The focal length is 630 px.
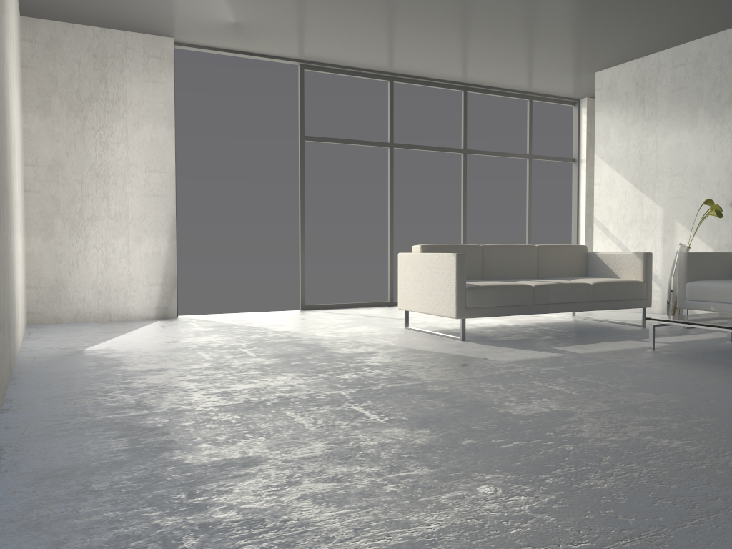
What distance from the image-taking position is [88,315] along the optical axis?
540cm

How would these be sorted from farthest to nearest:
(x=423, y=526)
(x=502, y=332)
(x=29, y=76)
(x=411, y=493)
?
(x=29, y=76)
(x=502, y=332)
(x=411, y=493)
(x=423, y=526)

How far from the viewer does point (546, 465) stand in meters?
1.80

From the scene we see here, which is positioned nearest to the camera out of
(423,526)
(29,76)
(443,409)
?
(423,526)

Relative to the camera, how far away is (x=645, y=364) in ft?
11.1

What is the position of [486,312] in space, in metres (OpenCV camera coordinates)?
(0.82, 0.26, 4.33)

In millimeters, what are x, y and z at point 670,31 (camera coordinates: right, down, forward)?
(2627, -2102, 5475)

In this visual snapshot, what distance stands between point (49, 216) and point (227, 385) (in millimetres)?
3249

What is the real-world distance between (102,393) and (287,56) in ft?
14.3

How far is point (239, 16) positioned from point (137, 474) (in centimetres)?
431

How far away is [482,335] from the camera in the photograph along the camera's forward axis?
4.54m

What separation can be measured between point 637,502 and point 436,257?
2.98 m

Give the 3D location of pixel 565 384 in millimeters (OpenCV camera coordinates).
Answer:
(908, 500, 2890)

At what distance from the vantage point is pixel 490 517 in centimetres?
145

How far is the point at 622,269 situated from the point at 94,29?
4.85 metres

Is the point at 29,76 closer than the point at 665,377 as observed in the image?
No

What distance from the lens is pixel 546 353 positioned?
3.75 m

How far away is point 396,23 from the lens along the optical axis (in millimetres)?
5291

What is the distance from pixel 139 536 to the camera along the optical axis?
53.5 inches

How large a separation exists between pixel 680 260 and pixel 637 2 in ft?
6.58

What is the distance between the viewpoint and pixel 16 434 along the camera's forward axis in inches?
83.2

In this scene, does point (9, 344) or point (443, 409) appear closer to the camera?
point (443, 409)

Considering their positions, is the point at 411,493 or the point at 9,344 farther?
the point at 9,344
